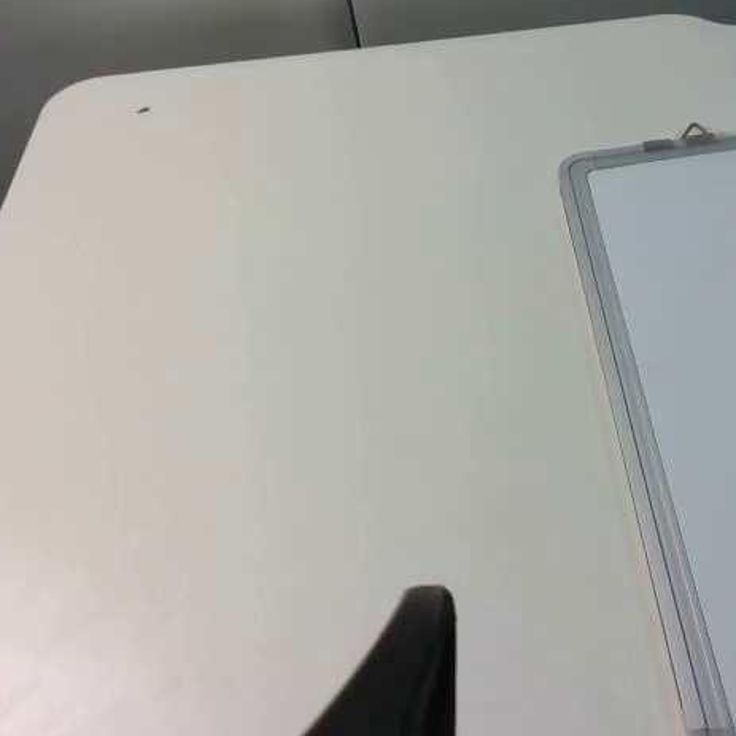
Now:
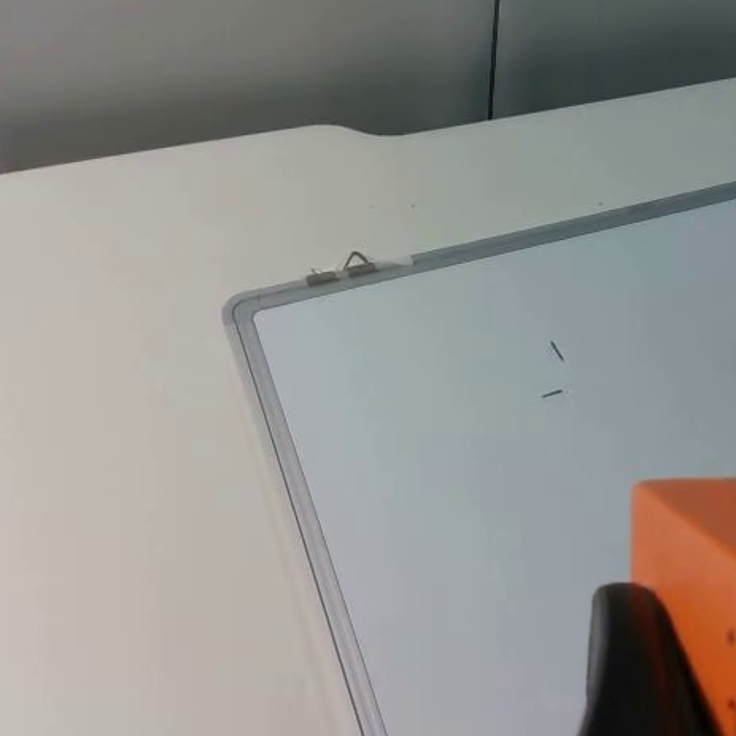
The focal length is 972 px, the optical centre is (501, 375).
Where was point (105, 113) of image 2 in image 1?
[467, 1]
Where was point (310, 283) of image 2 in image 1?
[647, 149]
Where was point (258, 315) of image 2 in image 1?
[592, 174]
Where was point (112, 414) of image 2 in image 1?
[452, 250]
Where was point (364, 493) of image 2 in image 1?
[685, 341]
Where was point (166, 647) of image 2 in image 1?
[484, 448]
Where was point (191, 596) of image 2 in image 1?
[511, 409]
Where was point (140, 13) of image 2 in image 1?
out of view
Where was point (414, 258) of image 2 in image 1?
out of view
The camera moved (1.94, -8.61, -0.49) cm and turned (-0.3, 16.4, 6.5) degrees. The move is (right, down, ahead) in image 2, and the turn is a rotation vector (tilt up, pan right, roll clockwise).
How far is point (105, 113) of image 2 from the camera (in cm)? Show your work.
Match in image 1: (467, 1)
Lens distortion: small
With the camera's turn undone = (467, 1) rotated by (0.3, -16.4, -6.5) degrees = (131, -4)
Shift in y = -4 - 113 = -117 px
Pixels from centre = -4 - 375 = -379 px
Depth = (focal length * move down - pixels from centre * move ahead) / shift = (972 * (-8.61) - (-379) * (-0.49)) / (-117) = (-8368.92 - 185.71) / (-117) = -8554.63 / (-117) = 73.1 cm
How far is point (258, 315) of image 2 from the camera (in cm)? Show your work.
Match in image 1: (592, 174)
Lens distortion: small
With the camera's turn undone = (592, 174) rotated by (0.3, -16.4, -6.5) degrees = (287, 172)
Shift in y = 172 - 315 = -143 px
Pixels from centre = 172 - 375 = -203 px
Depth = (focal length * move down - pixels from centre * move ahead) / shift = (972 * (-8.61) - (-203) * (-0.49)) / (-143) = (-8368.92 - 99.47) / (-143) = -8468.39 / (-143) = 59.2 cm
